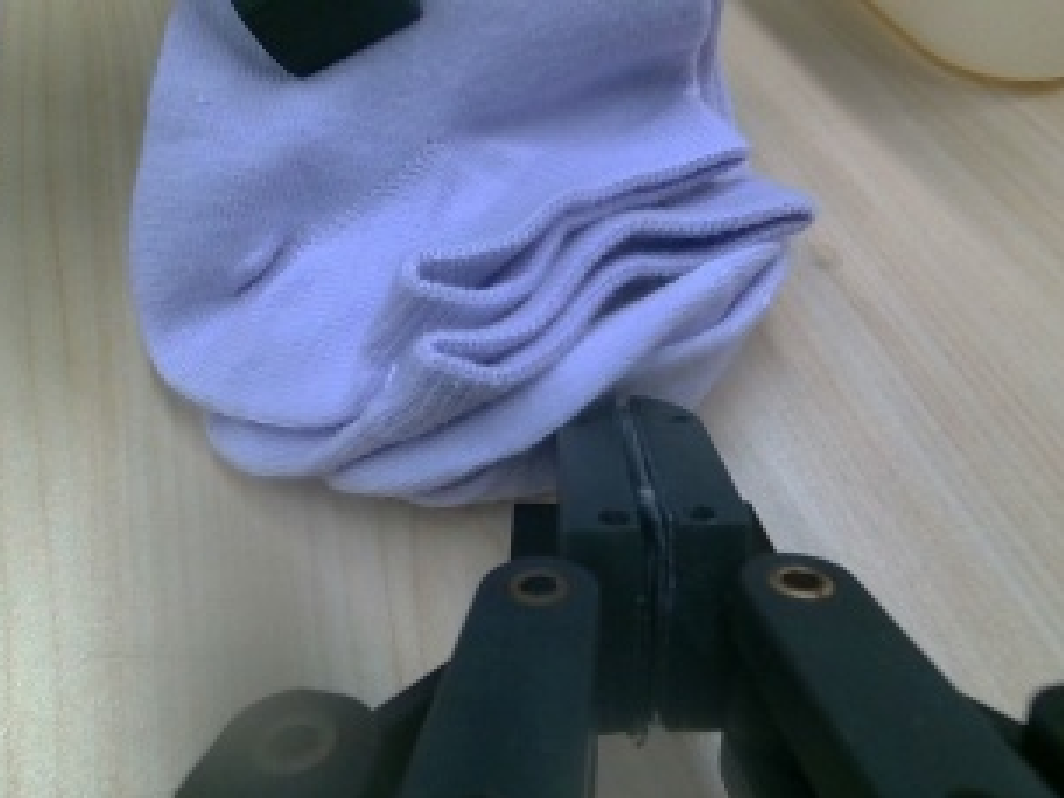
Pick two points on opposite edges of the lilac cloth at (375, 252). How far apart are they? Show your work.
Physical span ≈ 9.6 cm
Edge pixels: (134, 252), (782, 252)
Span in the image = 782 − 134 = 648 px
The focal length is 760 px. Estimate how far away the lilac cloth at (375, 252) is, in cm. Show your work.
Distance from the camera = focal length × physical span / span in the image = 760 × 9.6 / 648 = 11.3 cm
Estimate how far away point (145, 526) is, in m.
0.118
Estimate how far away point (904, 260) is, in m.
0.137
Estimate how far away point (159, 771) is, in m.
0.099
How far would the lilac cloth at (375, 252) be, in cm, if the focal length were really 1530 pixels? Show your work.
Distance from the camera = focal length × physical span / span in the image = 1530 × 9.6 / 648 = 22.7 cm
